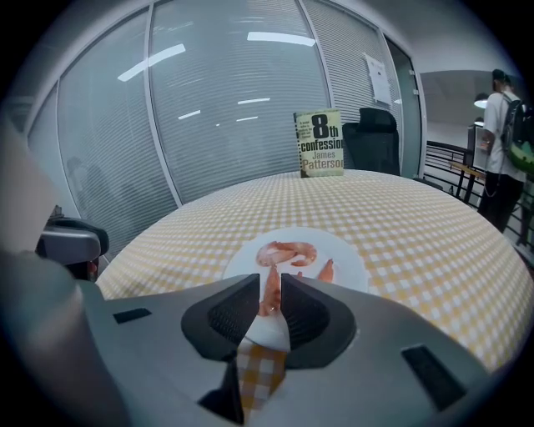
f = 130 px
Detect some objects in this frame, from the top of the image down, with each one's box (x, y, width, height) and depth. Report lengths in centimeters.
1. white plate: [224, 227, 145, 124]; 10.9 cm
2. cooked shrimp: [256, 241, 40, 25]; 15.8 cm
3. cooked shrimp: [278, 242, 39, 24]; 15.1 cm
4. cooked shrimp: [317, 259, 17, 24]; 11.5 cm
5. cooked shrimp: [259, 264, 22, 52]; 10.3 cm

